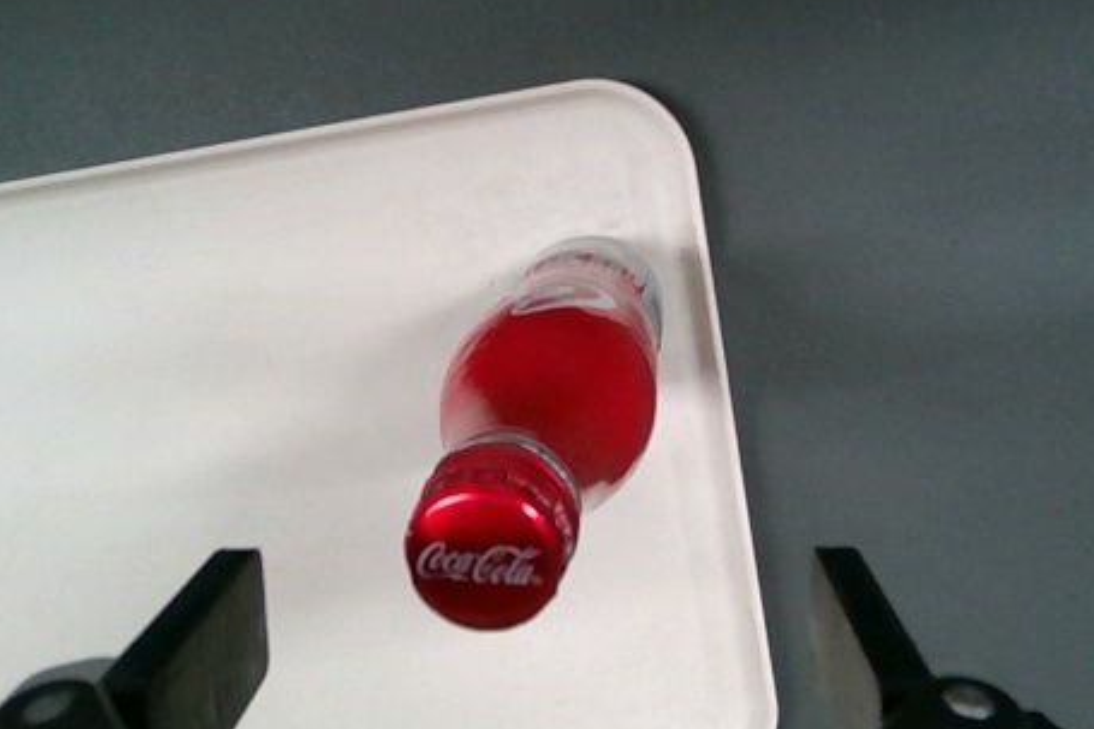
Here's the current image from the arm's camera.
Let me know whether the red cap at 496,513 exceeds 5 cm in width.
Nope.

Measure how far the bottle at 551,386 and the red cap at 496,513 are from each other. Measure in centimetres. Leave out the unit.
5.0

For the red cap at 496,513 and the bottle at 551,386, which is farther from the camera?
bottle

